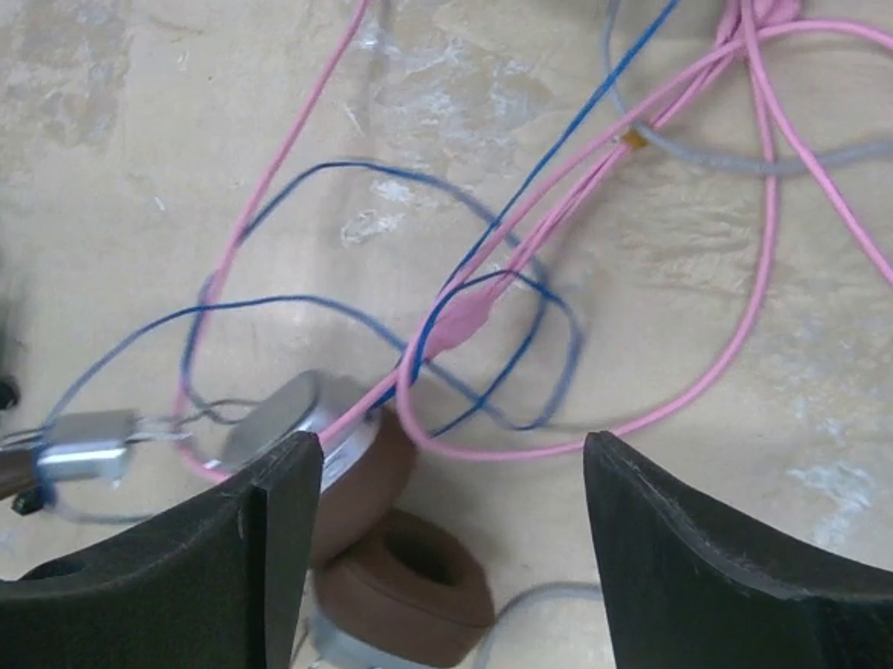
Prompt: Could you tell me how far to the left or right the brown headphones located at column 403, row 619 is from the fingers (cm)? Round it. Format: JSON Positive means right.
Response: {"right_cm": -2}

